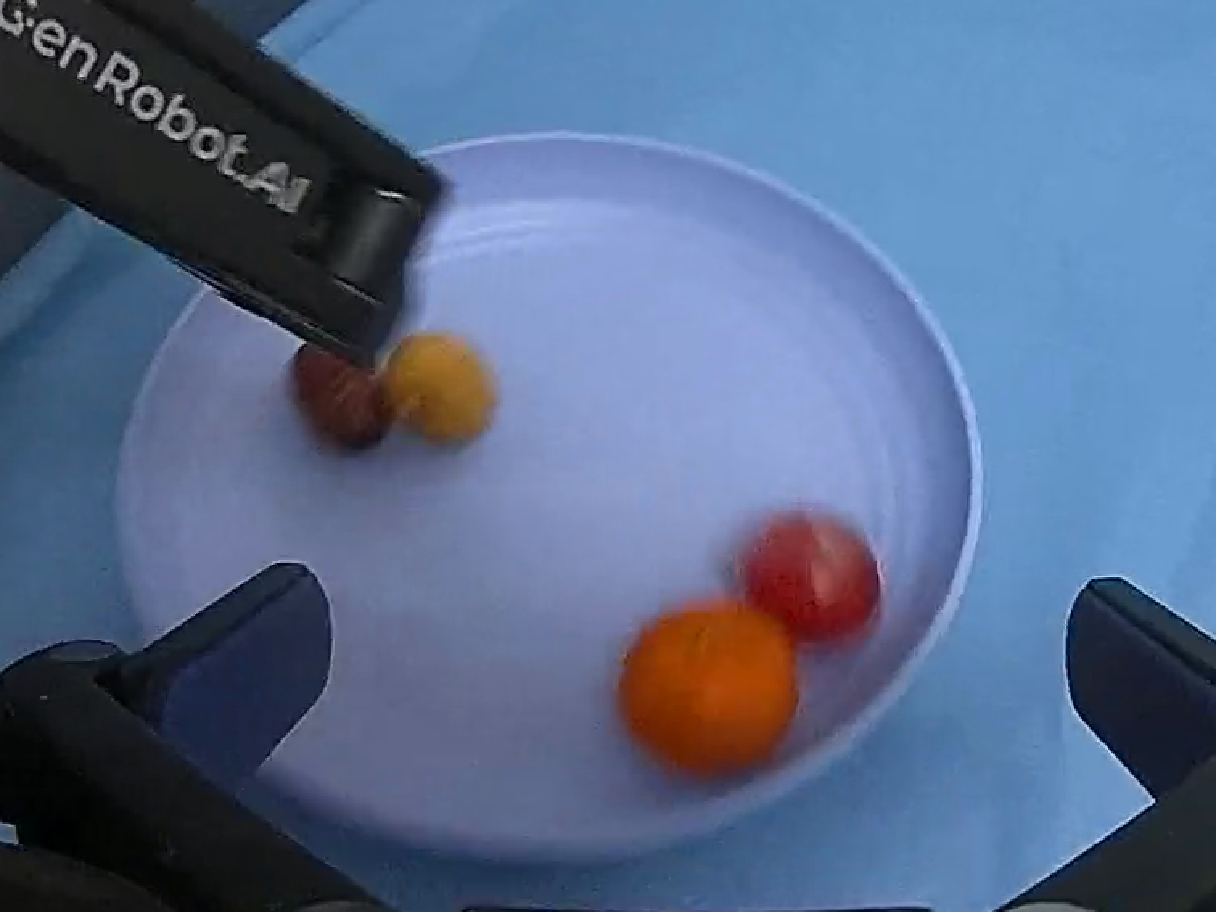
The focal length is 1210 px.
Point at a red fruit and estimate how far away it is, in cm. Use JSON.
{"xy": [811, 576], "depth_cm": 25.0}
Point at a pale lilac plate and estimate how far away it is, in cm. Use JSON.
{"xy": [711, 254], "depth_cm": 32.9}
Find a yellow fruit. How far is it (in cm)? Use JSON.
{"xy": [441, 386], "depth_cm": 28.2}
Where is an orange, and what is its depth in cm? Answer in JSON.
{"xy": [711, 689], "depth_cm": 22.9}
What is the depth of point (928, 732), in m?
0.250
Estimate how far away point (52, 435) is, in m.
0.285
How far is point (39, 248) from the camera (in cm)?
31.5
